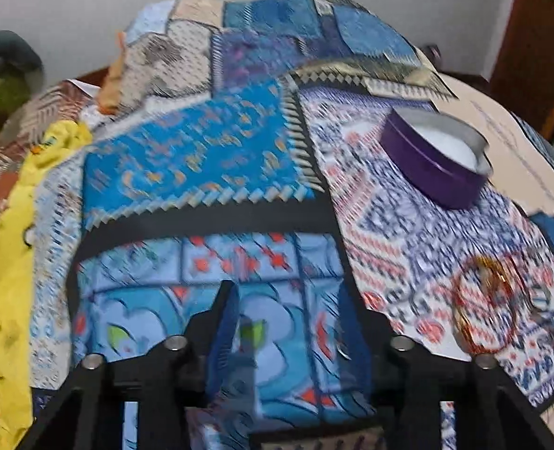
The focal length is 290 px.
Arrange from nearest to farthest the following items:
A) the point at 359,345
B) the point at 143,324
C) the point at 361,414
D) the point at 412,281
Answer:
1. the point at 359,345
2. the point at 361,414
3. the point at 143,324
4. the point at 412,281

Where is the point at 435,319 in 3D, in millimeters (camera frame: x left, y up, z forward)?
(-91, -55, 142)

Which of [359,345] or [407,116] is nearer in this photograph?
[359,345]

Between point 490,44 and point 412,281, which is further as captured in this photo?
point 490,44

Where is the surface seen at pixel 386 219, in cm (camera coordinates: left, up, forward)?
(-7.4, 0.4, 18.7)

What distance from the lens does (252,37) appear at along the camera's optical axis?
1.781 feet

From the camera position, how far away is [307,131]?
0.818ft

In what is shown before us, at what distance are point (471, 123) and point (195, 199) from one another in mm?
335

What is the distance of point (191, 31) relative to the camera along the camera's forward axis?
0.520 m

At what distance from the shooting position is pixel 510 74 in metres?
1.333

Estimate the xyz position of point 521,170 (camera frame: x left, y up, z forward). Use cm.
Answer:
(-27.9, 6.0, 23.9)

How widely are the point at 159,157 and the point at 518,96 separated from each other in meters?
2.205

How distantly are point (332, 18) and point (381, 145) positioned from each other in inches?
24.91

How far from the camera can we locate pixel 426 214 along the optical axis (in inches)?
7.08

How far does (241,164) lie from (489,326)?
21.7 centimetres

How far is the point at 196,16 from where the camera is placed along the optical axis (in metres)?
0.575

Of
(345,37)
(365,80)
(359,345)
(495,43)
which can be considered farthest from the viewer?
(495,43)

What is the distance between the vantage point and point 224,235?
172 mm

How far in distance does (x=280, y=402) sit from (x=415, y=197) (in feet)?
0.531

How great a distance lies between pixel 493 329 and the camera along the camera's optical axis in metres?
0.129

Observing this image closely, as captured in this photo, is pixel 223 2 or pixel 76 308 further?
pixel 223 2

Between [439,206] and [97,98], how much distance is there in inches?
29.75

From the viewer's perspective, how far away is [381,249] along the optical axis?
17.7 cm
